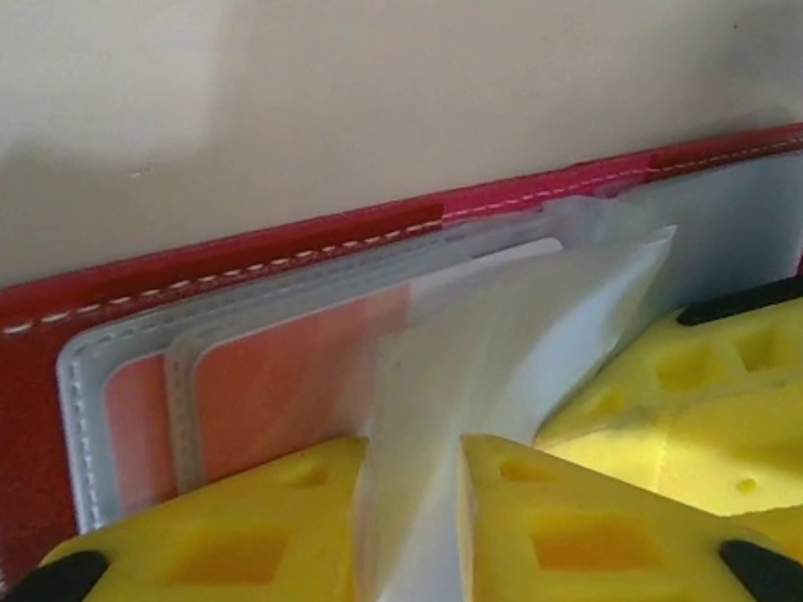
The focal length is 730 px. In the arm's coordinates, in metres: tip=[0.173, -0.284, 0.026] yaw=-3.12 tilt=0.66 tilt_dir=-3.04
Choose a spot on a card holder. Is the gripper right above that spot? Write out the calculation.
Card holder: pixel (270, 253)
Spot straight below the gripper: (381, 442)
Error right in the image ~ -0.013 m
Error up in the image ~ 0.032 m
Image right, in the arm's axes = (cos(yaw), sin(yaw)) = (cos(-3.12), sin(-3.12)) = (-1.000, -0.022)
Image up, in the arm's axes = (-sin(yaw), cos(yaw)) = (0.022, -1.000)
Move = error right * image right + error up * image up = -0.013 * (-1.000, -0.022) + 0.032 * (0.022, -1.000) = (0.014, -0.032) m
Goal = tip + move = (0.173, -0.284) + (0.014, -0.032) = (0.187, -0.316) m
Distance to move = sqrt(0.014**2 + (-0.032)**2) = 0.035 m
Lined up (within 0.02 m)? 0.035 >= 0.02, so no
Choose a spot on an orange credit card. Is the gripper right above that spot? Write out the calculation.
Orange credit card: pixel (298, 383)
Spot straight below the gripper: (381, 442)
Error right in the image ~ -0.013 m
Error up in the image ~ 0.015 m
Image right, in the arm's axes = (cos(yaw), sin(yaw)) = (cos(-3.12), sin(-3.12)) = (-1.000, -0.022)
Image up, in the arm's axes = (-sin(yaw), cos(yaw)) = (0.022, -1.000)
Move = error right * image right + error up * image up = -0.013 * (-1.000, -0.022) + 0.015 * (0.022, -1.000) = (0.013, -0.015) m
Goal = tip + move = (0.173, -0.284) + (0.013, -0.015) = (0.186, -0.299) m
Distance to move = sqrt(0.013**2 + (-0.015)**2) = 0.01985 m
Lined up (within 0.02 m)? 0.01985 < 0.02, so yes
